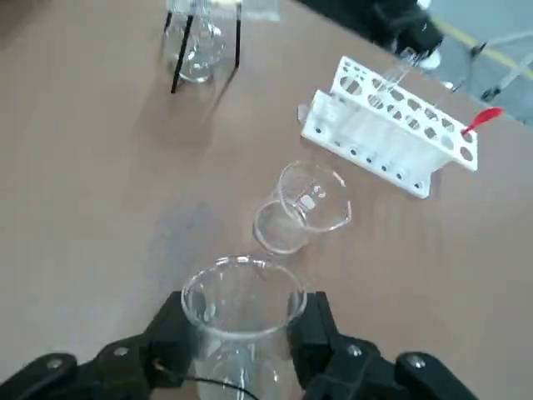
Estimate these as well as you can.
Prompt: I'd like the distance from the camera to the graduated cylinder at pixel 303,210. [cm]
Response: 41.5 centimeters

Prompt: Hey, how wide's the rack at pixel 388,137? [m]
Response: 0.119 meters

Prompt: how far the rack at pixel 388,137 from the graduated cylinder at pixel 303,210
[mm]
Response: 167 millimeters

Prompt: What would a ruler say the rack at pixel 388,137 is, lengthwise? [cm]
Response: 21.9 centimeters

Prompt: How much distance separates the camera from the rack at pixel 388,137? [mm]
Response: 456 millimeters

